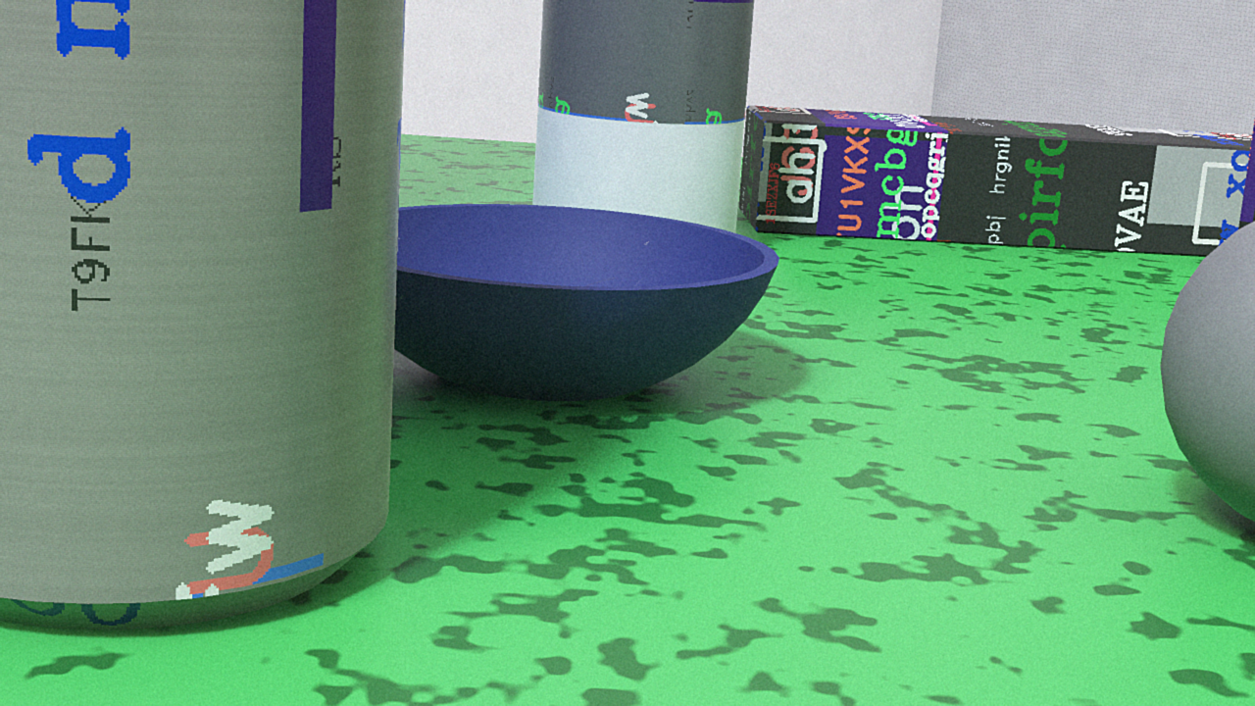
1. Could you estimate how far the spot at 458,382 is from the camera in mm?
348 millimetres.
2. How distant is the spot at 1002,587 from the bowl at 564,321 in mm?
98 millimetres.
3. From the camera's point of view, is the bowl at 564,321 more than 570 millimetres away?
No.
